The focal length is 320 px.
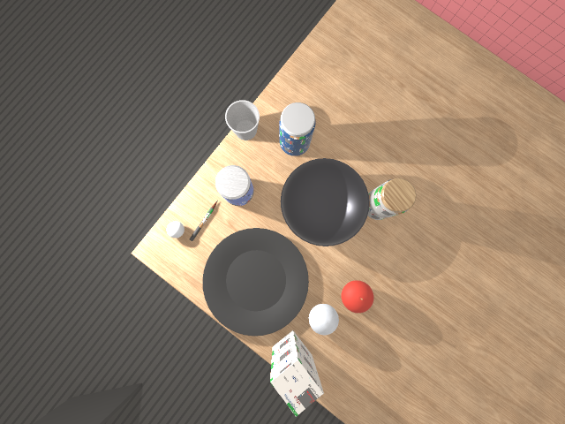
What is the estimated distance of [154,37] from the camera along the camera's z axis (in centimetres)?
162.7

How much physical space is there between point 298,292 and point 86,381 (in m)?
1.261

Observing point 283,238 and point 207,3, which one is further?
point 207,3

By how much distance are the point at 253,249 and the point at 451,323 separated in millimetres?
496

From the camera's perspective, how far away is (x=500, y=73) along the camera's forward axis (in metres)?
0.836

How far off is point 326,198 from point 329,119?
0.202 m

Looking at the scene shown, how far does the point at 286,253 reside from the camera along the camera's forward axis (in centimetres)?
76.5

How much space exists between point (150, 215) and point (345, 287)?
110.9 cm

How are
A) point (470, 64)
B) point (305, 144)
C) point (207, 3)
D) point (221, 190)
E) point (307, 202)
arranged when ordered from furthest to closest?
point (207, 3) → point (470, 64) → point (307, 202) → point (305, 144) → point (221, 190)

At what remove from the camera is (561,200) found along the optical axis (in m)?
0.798

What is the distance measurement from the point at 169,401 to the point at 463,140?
1513 mm

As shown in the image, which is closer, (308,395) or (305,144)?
(308,395)

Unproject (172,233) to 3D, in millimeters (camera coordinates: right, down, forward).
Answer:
(-252, 50, 742)

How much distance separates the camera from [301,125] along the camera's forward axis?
663mm

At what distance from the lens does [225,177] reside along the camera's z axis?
26.96 inches

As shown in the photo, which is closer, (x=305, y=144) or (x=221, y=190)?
(x=221, y=190)

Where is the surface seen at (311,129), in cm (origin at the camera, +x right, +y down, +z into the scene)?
(5.9, -16.9, 66.5)

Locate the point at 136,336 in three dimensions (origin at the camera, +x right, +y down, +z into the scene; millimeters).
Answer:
(-655, 560, 1454)

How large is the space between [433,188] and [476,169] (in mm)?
119

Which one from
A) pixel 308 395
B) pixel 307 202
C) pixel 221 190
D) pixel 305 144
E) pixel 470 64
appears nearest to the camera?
pixel 308 395

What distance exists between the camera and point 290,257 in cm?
76.3

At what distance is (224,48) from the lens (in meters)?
1.624

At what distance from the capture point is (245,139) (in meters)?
0.793
